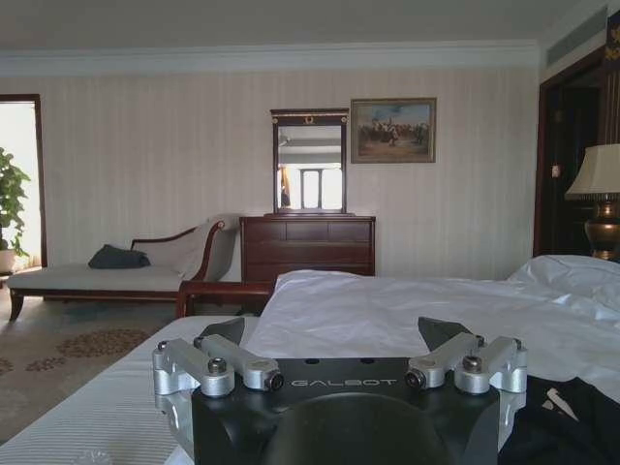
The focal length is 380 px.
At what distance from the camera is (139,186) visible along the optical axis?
145.53 inches

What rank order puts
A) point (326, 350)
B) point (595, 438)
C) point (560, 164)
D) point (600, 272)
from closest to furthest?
point (595, 438) → point (326, 350) → point (600, 272) → point (560, 164)

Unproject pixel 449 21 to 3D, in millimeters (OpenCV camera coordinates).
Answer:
(1124, -1782, 3099)

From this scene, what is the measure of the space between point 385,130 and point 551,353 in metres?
3.027

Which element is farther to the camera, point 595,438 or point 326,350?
point 326,350

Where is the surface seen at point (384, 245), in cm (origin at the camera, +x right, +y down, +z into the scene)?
(68.7, 6.2, 363.3)

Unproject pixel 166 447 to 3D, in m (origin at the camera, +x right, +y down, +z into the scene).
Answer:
(-0.293, 0.418, 0.762)

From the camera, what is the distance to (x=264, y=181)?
3.640 meters

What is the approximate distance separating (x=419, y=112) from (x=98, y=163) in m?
3.120

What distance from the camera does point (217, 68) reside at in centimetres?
358.5

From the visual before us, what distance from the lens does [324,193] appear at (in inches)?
141.68

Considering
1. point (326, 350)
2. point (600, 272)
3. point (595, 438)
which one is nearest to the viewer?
point (595, 438)

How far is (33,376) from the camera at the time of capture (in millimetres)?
2090

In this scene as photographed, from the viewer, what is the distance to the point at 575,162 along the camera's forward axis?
10.804 feet

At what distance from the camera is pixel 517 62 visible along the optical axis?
11.351 ft

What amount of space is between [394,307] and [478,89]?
3113 millimetres

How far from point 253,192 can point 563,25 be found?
2944 mm

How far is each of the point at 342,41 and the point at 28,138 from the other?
3328 millimetres

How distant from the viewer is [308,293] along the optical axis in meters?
1.374

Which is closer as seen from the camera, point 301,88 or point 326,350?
point 326,350

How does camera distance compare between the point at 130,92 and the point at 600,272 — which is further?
the point at 130,92

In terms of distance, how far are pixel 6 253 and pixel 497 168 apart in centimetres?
554.4

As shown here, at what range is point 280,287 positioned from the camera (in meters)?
1.563
